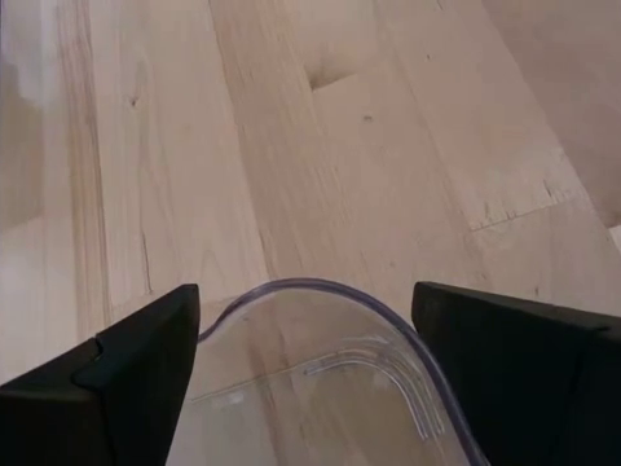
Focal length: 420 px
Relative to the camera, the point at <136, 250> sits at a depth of 232 mm.
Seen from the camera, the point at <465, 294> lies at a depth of 90 mm.
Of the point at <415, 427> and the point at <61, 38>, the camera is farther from the point at <61, 38>.
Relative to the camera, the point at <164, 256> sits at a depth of 226 mm.
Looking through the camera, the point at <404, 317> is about 187 mm away.
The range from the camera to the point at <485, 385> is 81 mm.
